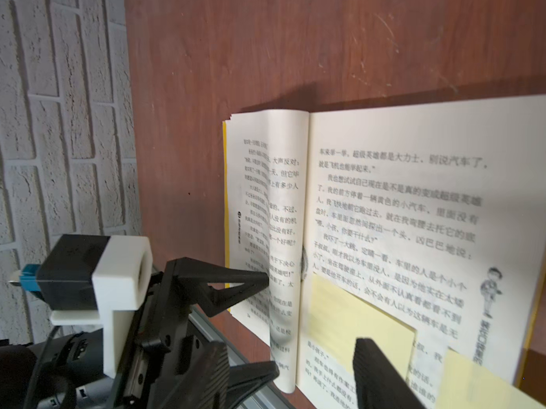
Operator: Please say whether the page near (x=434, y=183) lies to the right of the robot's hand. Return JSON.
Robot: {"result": true}
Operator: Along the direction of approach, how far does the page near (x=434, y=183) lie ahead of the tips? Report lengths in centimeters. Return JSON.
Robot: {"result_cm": 6.2}
